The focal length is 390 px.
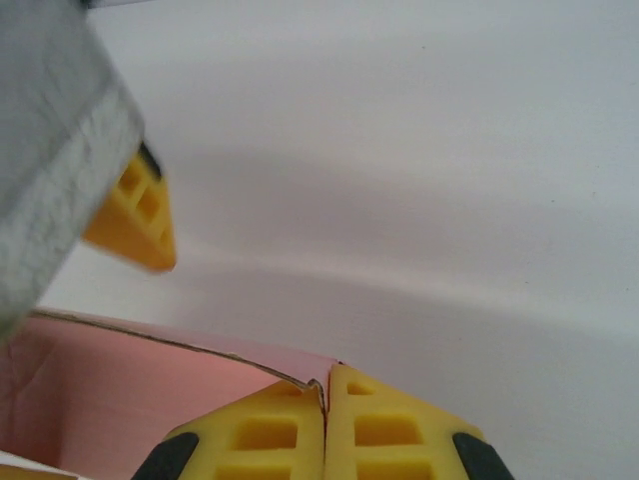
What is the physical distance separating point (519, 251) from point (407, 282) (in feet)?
0.208

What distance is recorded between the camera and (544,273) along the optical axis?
8.01 inches

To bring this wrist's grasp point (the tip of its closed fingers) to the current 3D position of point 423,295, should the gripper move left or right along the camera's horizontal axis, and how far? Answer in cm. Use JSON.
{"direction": "right", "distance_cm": 5.5}

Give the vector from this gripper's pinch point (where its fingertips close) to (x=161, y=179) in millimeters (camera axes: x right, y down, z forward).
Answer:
(-62, -58, 55)

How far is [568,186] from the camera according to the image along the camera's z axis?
22.9 centimetres

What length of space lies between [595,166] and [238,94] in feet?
1.000

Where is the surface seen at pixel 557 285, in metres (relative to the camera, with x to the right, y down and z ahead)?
(0.121, 0.024, 0.198)

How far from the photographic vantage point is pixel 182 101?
402 mm

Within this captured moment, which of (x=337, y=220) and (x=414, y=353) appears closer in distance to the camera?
(x=414, y=353)

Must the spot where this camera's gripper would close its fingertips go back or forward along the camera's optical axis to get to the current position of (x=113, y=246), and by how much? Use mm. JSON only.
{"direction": "forward", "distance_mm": 54}

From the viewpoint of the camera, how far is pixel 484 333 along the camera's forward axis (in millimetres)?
194

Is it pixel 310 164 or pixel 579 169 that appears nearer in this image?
pixel 579 169

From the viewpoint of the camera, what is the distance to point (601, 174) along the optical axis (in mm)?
228

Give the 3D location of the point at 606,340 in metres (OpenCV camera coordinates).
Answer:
(0.132, 0.047, 0.178)

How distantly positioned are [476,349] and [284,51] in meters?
0.350

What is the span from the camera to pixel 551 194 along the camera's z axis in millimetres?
229

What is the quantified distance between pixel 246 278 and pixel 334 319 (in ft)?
0.221

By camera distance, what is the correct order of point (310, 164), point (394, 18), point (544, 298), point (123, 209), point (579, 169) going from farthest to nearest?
point (394, 18) > point (310, 164) > point (579, 169) > point (544, 298) > point (123, 209)

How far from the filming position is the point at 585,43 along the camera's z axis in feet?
0.968

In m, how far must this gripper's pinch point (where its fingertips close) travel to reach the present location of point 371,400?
0.021

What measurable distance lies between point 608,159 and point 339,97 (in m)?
0.202

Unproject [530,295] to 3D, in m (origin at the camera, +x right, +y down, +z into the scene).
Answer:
(0.107, 0.029, 0.199)

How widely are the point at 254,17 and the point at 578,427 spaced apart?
1.660ft

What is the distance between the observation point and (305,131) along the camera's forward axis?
32.1 cm

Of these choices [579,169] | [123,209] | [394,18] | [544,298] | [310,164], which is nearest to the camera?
[123,209]

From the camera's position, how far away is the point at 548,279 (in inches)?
7.92

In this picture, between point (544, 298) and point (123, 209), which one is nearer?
point (123, 209)
